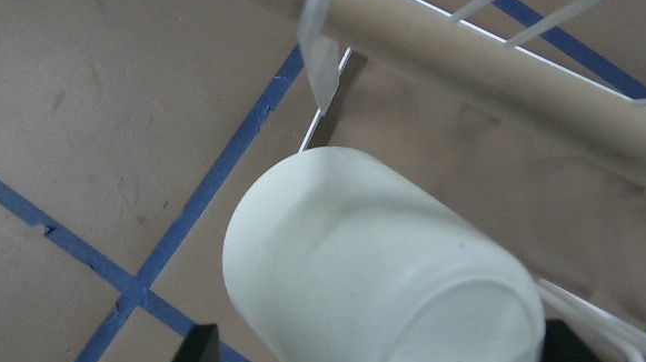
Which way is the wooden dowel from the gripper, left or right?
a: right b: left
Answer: a
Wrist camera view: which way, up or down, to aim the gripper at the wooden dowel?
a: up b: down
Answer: a
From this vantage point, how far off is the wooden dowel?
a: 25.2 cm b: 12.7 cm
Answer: b
